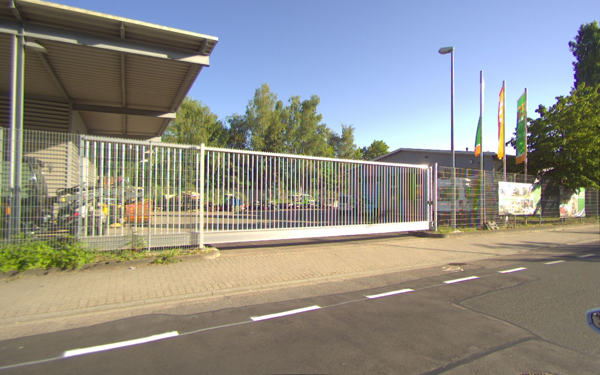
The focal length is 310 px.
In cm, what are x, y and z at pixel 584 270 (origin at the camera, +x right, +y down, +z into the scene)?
(577, 158, 628)

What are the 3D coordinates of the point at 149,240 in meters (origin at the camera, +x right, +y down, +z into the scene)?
(-3.56, 1.14, 7.18)

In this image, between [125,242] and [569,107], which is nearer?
[125,242]

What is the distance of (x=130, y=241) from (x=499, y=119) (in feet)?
55.4

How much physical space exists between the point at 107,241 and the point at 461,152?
2407 centimetres

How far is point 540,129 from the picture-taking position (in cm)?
1727

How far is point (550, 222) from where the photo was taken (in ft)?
51.9

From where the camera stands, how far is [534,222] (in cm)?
1511

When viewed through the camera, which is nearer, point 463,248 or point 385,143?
point 463,248

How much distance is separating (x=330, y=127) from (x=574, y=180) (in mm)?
53978

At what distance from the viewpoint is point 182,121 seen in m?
43.4

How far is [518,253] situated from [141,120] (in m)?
19.7

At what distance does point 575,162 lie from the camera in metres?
16.3

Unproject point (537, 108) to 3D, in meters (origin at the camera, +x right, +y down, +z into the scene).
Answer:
(13.23, -4.37, 17.33)

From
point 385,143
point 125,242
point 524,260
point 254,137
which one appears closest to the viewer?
point 125,242

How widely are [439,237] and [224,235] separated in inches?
286

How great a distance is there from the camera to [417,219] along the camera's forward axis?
38.3ft

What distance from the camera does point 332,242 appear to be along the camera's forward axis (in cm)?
924

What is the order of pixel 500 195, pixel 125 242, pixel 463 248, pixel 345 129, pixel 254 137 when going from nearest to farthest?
pixel 125 242 < pixel 463 248 < pixel 500 195 < pixel 254 137 < pixel 345 129

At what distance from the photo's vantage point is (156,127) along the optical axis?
2118cm

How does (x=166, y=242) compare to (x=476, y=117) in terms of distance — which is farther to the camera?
(x=476, y=117)

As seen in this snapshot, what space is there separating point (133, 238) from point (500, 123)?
16484 millimetres

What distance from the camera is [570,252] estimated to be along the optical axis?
28.3 ft
